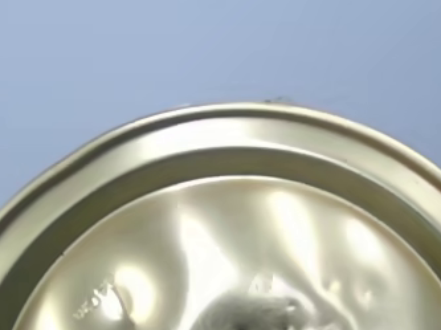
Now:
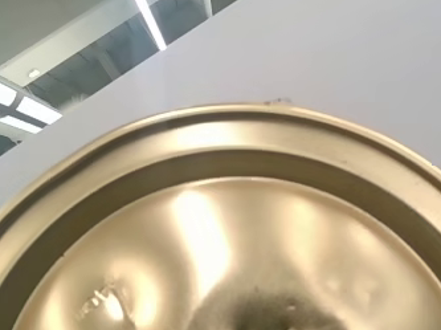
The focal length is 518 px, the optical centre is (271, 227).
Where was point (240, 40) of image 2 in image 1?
out of view
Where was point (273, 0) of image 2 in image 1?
out of view
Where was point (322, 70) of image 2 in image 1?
out of view
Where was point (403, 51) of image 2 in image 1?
out of view
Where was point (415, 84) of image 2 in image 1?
out of view
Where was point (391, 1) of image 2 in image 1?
out of view
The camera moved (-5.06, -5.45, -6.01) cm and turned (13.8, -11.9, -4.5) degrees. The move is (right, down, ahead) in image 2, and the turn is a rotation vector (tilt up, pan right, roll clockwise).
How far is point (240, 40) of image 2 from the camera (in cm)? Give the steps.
Same point in image 1: out of view, so can't triangulate
Depth: about 36.6 cm
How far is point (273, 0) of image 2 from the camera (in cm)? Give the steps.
Same point in image 1: out of view, so can't triangulate
Depth: about 37.7 cm
